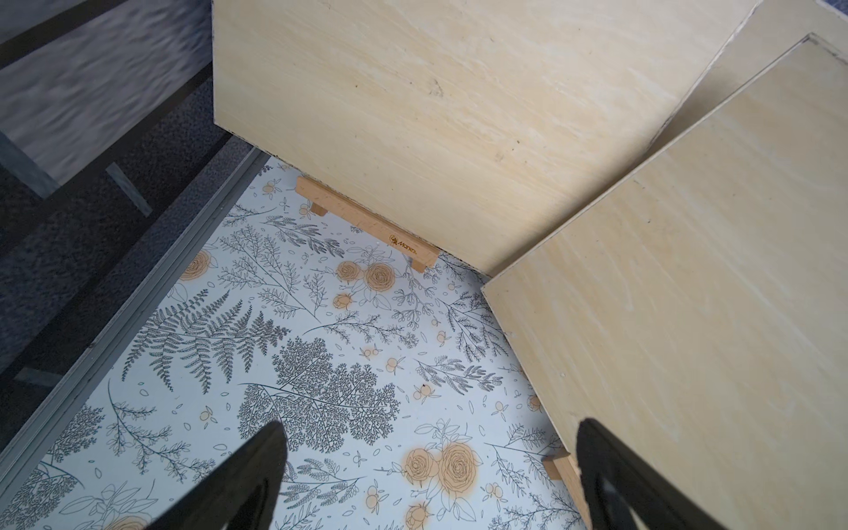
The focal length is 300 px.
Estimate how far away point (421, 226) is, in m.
0.36
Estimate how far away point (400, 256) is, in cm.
41.3
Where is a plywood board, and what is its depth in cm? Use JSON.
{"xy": [469, 115], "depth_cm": 29.0}
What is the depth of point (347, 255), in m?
0.40
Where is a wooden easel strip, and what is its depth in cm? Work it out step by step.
Position in the image: (316, 192)
Opposite edges: (296, 183), (436, 260)
Span in pixels = sqrt((436 - 296)^2 + (260 - 183)^2) = 160 px
Real span ≈ 19.0 cm
Distance = focal length * real span / span in pixels = 300 * 19.0 / 160 = 35.6 cm
